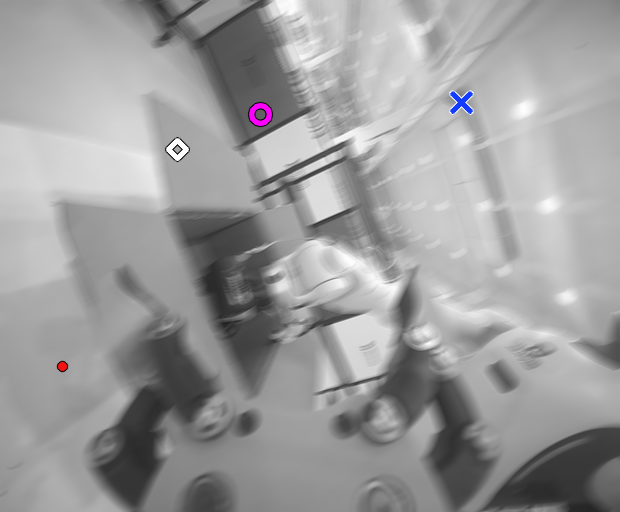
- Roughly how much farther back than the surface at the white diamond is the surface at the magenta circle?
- 274cm.
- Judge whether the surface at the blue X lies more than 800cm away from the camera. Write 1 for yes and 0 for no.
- 0
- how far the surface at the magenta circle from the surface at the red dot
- 343cm.
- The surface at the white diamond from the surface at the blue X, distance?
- 587cm.
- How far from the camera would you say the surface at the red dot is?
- 22cm.
